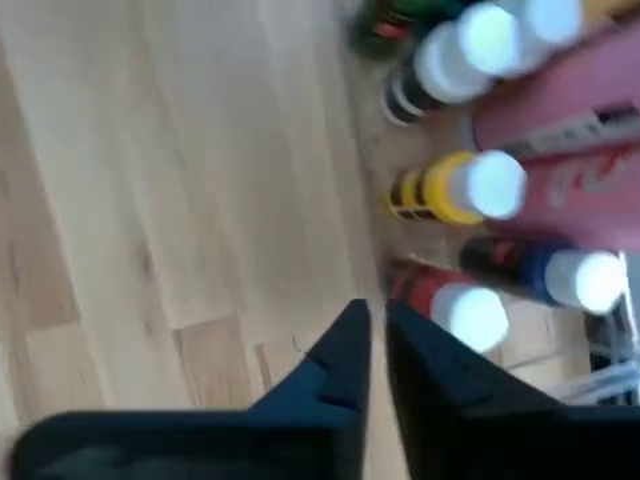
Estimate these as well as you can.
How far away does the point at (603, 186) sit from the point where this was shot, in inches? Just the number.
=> 7
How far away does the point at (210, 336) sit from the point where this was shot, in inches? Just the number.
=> 10
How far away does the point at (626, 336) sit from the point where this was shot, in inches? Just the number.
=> 12
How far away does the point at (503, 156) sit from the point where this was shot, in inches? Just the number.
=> 7
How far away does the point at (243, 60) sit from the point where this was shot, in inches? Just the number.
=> 10
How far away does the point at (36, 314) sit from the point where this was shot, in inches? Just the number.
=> 9
